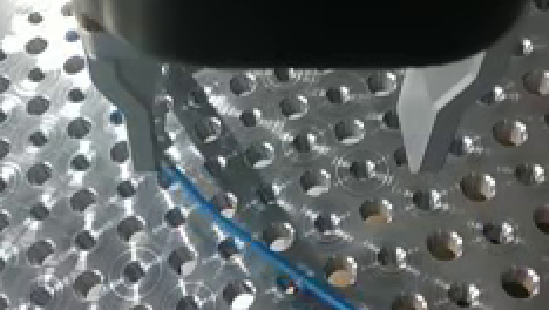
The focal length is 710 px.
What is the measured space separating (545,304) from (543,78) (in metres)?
0.070

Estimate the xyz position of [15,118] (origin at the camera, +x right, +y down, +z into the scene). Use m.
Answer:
(-0.089, -0.013, 0.241)

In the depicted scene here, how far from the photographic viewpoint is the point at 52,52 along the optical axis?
0.836 ft

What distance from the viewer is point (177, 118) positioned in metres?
0.231

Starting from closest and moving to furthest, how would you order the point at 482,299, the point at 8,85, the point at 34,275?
the point at 482,299
the point at 34,275
the point at 8,85

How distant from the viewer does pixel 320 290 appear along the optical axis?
19.4cm

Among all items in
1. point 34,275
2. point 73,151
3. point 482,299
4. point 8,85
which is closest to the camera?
point 482,299

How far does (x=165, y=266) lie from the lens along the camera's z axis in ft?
0.670

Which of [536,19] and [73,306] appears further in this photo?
[536,19]

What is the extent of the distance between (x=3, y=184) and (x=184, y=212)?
0.064 metres

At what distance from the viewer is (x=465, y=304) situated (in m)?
0.192

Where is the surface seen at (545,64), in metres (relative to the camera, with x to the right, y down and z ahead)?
(0.081, -0.027, 0.219)

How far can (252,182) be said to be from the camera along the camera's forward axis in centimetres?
21.4

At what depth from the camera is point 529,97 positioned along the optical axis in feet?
0.701

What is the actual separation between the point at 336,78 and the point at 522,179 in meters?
0.063

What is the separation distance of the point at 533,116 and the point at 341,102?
5.5cm

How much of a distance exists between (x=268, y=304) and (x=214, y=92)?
0.245ft

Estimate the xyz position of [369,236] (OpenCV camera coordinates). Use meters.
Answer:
(0.026, 0.022, 0.200)

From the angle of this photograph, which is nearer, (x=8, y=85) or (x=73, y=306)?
(x=73, y=306)

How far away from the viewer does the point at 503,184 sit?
0.201 metres

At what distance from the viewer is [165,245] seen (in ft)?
0.682

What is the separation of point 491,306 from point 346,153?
0.192 ft
